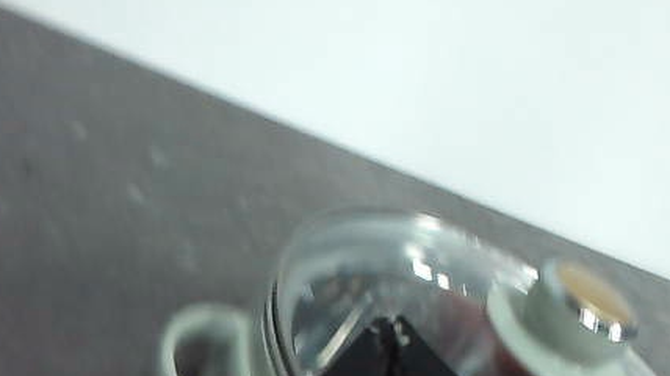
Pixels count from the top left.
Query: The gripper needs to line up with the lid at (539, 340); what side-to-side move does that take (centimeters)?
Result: 6.3 to the right
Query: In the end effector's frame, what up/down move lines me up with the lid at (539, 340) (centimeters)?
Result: 8.9 down
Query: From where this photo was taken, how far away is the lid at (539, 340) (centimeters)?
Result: 29.7
